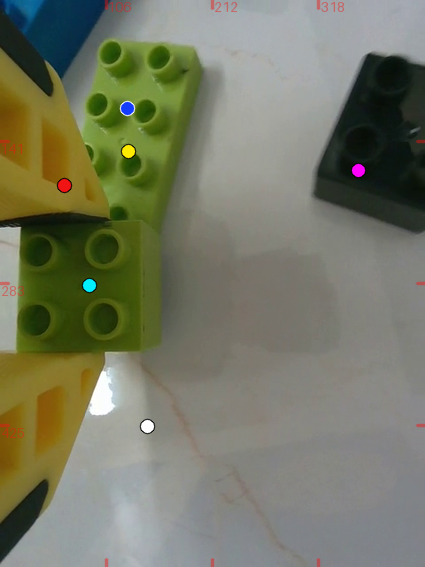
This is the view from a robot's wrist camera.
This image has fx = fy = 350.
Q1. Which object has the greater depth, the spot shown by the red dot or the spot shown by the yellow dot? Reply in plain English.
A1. Seen from the camera, of the spot shown by the red dot and the spot shown by the yellow dot the further one is the spot shown by the yellow dot.

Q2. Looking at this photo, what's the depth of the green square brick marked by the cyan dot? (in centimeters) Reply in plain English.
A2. The distance between the camera and the green square brick marked by the cyan dot comes out to 8.0cm.

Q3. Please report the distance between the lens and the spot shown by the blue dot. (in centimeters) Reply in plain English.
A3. From the viewpoint of this photo, the spot shown by the blue dot is 10.5cm away.

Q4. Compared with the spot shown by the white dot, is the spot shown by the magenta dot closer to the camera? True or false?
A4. true

